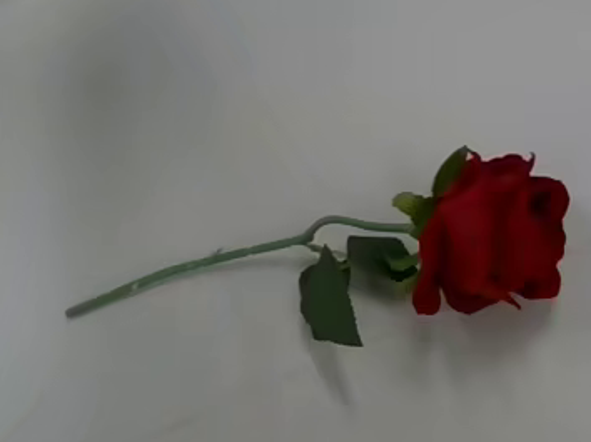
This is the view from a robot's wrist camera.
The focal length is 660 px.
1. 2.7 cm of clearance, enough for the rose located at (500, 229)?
nope
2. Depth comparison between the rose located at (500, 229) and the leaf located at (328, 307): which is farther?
the leaf
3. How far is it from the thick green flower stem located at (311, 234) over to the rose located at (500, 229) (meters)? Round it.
About 0.14 m apart.
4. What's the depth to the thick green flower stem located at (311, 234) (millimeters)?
I'd say 394 mm.
